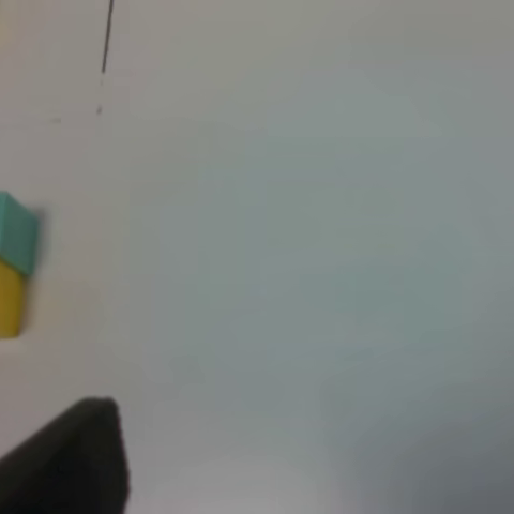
how far the teal cube seen at (14, 229) from gripper fingers
Measure in centimetres. Roughly is fine. Digits only.
33
